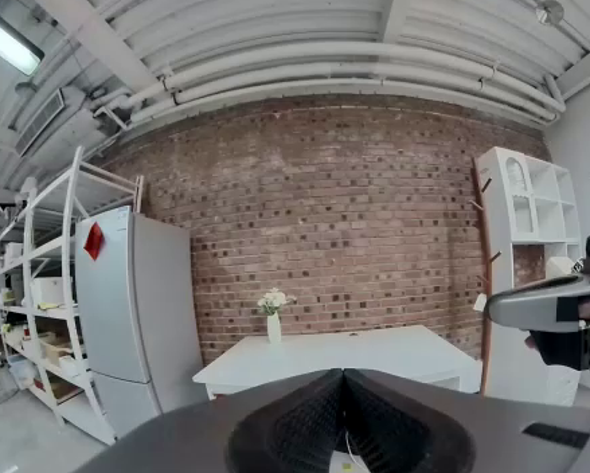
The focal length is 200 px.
What distance is pixel (419, 292) from the camera at? The distance between the lens and pixel (419, 292) is 1.17 m.
Pixel (441, 308) closer than 2.1 m to the lens? Yes
What is the depth value of pixel (305, 269)? By my estimate, pixel (305, 269) is 1.33 m from the camera.
Distance, pixel (305, 269) to pixel (187, 217)? Going straight from pixel (305, 269) to pixel (187, 217) covers 1.00 m.
